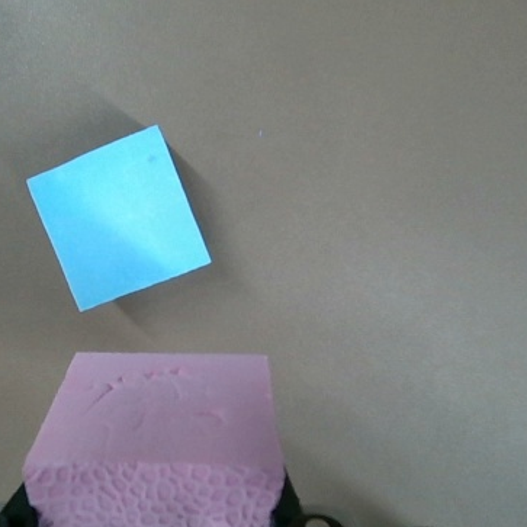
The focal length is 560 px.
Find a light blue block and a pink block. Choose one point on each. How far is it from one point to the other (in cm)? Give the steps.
Light blue block: pixel (113, 208), depth ≈ 23.4 cm
Pink block: pixel (156, 459), depth ≈ 12.4 cm
Offset in the image plane ≈ 7.4 cm
Depth offset = 23.4 − 12.4 = 11.0 cm
Straight-line distance = √(offset in the image plane² + depth offset²) = √(7.4² + 11.0²) = 13.3 cm
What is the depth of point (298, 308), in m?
0.300
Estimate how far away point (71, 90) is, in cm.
28.1
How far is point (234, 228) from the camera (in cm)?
29.3
